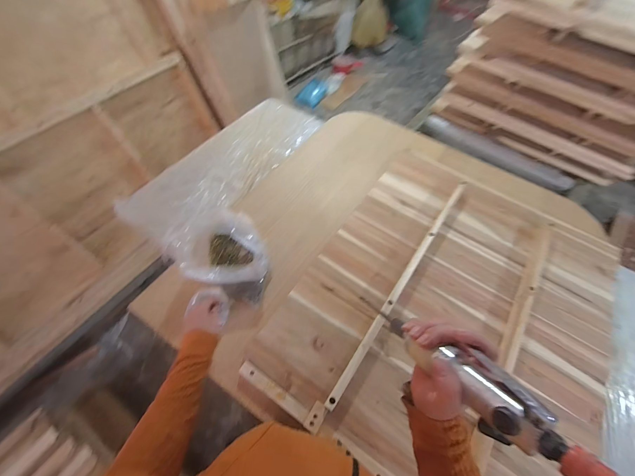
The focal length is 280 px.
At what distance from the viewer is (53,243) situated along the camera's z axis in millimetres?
1079

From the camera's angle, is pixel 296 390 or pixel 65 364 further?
pixel 65 364

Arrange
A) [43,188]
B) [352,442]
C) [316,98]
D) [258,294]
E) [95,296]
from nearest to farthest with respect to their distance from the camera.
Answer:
[352,442]
[258,294]
[43,188]
[95,296]
[316,98]

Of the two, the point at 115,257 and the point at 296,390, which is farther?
the point at 115,257

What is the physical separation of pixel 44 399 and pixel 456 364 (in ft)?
4.99

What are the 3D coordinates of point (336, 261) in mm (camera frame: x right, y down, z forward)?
(52, 63, 745)

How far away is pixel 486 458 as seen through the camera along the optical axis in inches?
19.91

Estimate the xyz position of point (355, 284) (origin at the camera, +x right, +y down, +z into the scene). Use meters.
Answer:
(0.097, 0.117, 0.702)

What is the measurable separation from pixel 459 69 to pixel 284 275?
1.03 metres

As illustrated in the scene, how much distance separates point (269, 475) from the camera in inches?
9.71

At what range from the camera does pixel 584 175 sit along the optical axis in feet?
3.39

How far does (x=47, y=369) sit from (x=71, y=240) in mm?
498

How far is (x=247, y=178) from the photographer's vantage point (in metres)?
0.97

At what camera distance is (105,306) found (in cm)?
121.0

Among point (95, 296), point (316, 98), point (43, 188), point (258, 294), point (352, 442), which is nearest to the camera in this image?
point (352, 442)

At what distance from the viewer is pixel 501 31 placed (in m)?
0.93

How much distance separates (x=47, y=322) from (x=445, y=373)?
4.663 feet

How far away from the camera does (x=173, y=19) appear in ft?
4.00

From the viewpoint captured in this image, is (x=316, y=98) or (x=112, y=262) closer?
(x=112, y=262)

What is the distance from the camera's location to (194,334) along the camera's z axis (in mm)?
493

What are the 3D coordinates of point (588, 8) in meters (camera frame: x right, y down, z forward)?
(0.775, -0.655, 0.794)

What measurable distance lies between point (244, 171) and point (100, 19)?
0.88m

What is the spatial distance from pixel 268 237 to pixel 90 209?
0.90 meters
